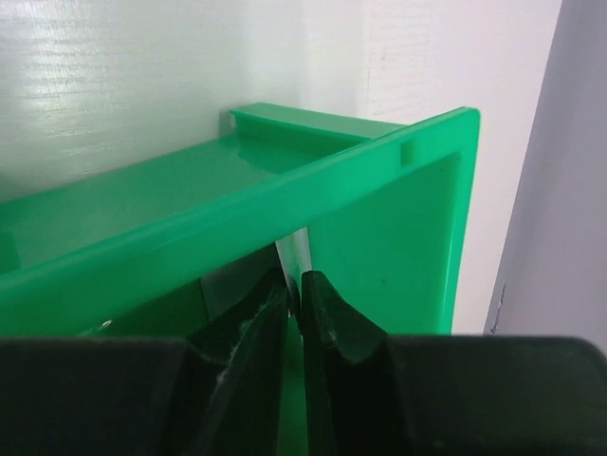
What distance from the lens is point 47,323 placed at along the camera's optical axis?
0.049 meters

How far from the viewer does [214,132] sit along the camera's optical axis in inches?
5.46

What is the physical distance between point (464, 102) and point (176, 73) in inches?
7.76

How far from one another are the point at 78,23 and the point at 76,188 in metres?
0.046

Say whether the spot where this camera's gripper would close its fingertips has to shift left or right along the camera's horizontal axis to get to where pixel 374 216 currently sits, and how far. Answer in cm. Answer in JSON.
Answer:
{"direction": "right", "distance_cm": 2.9}

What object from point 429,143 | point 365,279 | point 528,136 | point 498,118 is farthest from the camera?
point 528,136

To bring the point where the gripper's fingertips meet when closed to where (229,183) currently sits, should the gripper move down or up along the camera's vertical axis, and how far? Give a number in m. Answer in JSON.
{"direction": "up", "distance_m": 0.029}

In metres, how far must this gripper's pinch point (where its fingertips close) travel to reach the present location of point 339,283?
0.034

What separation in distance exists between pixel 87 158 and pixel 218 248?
0.255ft

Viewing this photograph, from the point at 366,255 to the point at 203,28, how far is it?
0.333ft

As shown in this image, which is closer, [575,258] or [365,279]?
[365,279]

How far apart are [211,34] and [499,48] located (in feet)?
0.719

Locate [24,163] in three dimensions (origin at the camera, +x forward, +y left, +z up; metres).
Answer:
(0.104, 0.078, 0.017)

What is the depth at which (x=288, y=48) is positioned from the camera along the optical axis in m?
0.147

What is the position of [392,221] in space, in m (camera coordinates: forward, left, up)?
(0.132, -0.032, 0.001)

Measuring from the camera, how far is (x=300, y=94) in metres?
0.158

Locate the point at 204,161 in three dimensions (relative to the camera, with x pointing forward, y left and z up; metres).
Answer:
(0.116, 0.030, 0.020)

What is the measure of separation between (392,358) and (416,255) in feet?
0.338

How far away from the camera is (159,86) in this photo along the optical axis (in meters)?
0.121

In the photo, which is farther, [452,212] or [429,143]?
[452,212]

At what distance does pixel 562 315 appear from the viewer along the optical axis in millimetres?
398

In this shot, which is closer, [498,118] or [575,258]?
[498,118]

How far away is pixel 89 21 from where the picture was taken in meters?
0.104

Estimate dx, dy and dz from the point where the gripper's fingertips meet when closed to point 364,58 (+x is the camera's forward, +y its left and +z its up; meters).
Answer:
(0.026, -0.033, 0.097)

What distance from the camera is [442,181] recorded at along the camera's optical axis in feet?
0.362

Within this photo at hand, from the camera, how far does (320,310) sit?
0.093m

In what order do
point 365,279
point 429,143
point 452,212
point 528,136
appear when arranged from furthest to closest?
1. point 528,136
2. point 365,279
3. point 452,212
4. point 429,143
